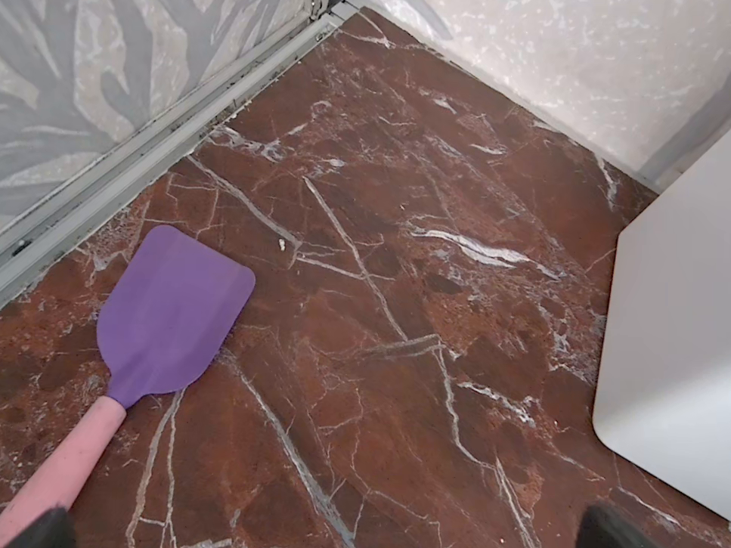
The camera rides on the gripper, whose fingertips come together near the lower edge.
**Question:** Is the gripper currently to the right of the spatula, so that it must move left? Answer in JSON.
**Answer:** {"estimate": true}

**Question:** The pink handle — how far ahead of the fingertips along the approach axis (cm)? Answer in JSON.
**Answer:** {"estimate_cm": 10.5}

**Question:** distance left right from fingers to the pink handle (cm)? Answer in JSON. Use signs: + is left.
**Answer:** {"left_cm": 12.4}

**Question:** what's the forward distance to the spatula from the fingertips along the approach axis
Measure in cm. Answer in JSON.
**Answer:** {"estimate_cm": 19.8}

